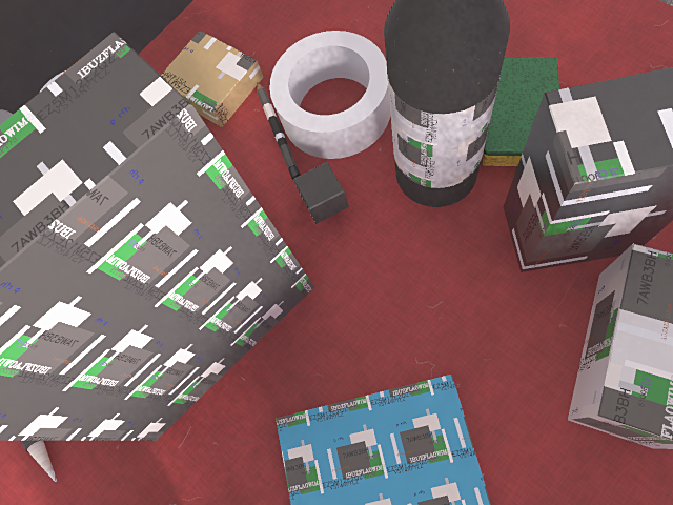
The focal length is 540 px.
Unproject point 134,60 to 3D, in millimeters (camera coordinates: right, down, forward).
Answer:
(-87, -83, 232)

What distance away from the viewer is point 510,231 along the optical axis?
47.1 centimetres

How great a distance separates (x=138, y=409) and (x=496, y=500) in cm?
27.5

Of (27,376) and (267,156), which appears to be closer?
(27,376)

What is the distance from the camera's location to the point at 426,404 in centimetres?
42.6

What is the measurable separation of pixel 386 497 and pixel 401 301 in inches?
6.13

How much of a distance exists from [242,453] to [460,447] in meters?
0.176

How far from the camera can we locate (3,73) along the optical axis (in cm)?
60.2

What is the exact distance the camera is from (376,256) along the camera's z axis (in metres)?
0.484

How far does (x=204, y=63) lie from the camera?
1.801ft

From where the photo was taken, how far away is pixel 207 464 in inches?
17.56

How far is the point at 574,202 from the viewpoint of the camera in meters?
0.328

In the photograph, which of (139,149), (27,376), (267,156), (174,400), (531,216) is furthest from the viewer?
(267,156)

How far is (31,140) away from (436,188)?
1.028 feet

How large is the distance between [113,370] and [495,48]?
296mm

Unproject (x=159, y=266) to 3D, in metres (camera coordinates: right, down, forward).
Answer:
(-0.093, 0.007, 0.283)

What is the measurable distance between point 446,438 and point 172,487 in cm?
22.7

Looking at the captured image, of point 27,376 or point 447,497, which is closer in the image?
point 27,376

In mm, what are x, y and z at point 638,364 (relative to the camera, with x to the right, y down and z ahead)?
(198, 73, 353)

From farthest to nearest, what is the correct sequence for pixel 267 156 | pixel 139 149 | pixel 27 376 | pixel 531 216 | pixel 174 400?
1. pixel 267 156
2. pixel 174 400
3. pixel 531 216
4. pixel 27 376
5. pixel 139 149

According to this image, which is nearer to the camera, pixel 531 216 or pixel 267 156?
pixel 531 216

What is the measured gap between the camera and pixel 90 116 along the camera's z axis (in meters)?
0.226

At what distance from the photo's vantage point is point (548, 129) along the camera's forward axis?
328 millimetres
